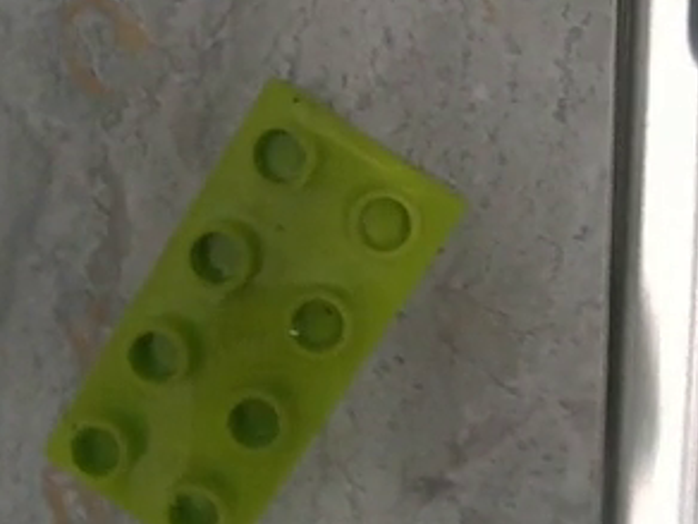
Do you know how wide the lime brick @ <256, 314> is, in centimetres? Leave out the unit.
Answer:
3.1
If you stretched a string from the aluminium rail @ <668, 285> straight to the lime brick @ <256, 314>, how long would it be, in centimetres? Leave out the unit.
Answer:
6.3
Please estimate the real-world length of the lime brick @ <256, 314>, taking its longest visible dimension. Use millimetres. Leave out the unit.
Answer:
63
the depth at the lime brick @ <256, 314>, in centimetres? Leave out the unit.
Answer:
12.9
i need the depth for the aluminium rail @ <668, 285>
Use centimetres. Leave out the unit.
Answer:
14.4
